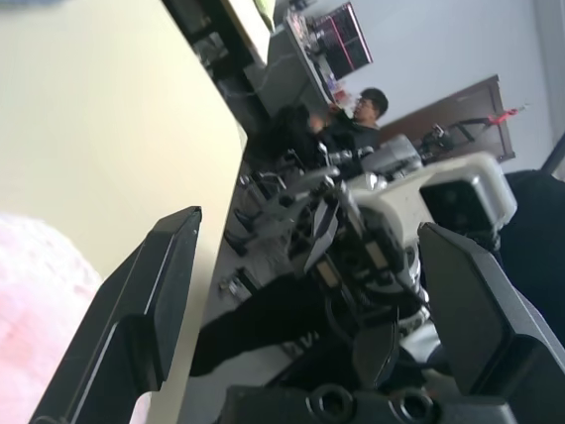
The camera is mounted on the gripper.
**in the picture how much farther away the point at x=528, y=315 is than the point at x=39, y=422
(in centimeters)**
2.1

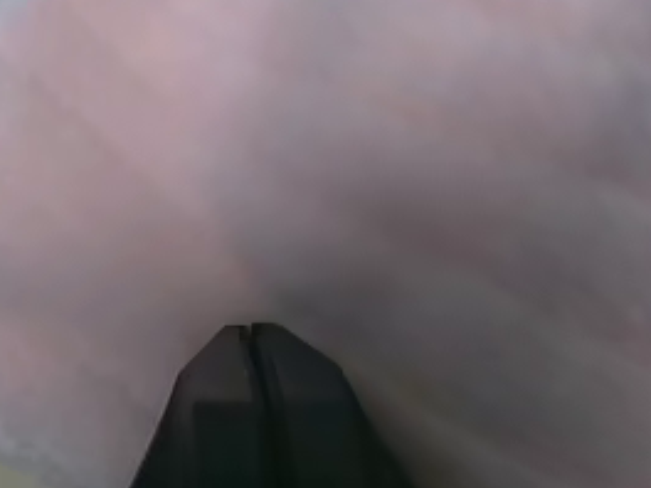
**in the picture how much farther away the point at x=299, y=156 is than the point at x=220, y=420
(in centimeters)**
3.8

